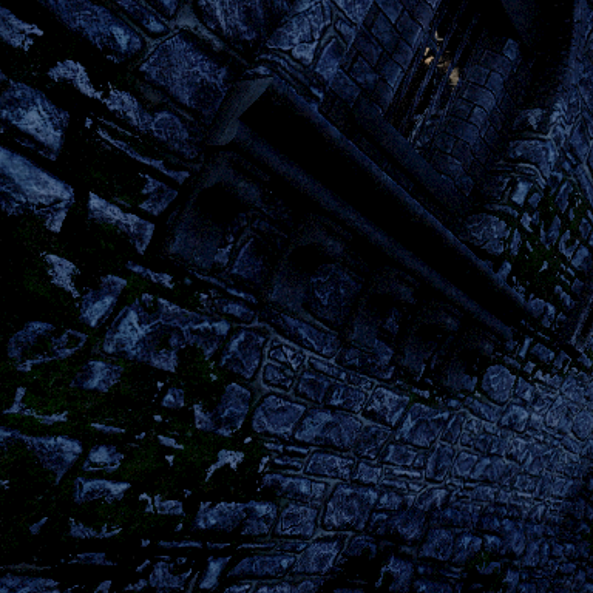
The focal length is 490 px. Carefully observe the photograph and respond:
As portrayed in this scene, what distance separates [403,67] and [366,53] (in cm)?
46

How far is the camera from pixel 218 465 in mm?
4482

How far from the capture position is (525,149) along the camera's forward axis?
578 centimetres

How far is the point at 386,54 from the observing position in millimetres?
4824

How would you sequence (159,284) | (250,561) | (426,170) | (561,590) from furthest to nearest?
(561,590) → (426,170) → (250,561) → (159,284)

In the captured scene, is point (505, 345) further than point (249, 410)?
Yes

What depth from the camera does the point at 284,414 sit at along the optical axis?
4.75 meters

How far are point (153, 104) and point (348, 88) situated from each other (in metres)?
1.98

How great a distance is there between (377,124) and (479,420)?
14.1ft

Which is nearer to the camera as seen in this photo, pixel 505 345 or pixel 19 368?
pixel 19 368

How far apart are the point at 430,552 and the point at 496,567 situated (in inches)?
73.1

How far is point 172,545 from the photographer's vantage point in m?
4.43

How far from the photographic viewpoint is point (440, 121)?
566 centimetres

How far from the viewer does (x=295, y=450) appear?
194 inches

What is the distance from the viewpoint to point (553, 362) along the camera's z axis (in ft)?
24.5

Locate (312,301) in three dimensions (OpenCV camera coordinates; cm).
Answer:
(17, 6, 459)

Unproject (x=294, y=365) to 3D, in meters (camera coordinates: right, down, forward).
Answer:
(0.00, 0.65, 4.66)

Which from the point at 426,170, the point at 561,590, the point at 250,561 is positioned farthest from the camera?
the point at 561,590

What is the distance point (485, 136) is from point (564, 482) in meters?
7.01

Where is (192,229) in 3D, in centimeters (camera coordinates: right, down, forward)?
(-71, -46, 362)

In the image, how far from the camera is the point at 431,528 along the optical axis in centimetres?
648

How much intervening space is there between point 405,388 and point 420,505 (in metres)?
1.95
